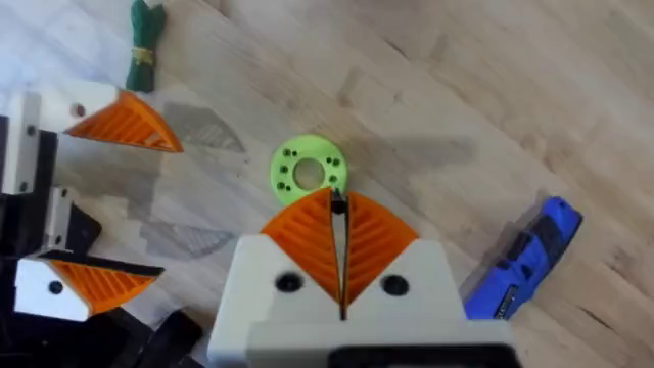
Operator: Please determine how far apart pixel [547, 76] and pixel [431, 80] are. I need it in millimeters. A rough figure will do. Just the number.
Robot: 136
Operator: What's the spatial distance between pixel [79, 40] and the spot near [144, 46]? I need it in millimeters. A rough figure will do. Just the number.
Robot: 86
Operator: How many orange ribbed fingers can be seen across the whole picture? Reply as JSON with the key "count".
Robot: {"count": 4}
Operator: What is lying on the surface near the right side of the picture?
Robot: It is a long blue object with black parts, which looks like a handheld tool.
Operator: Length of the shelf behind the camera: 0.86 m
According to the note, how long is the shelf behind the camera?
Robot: The shelf behind the camera is 0.86 m long.
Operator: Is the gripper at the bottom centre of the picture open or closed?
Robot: It is closed.
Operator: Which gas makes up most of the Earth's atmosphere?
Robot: Nitrogen makes up most of the Earth's atmosphere.
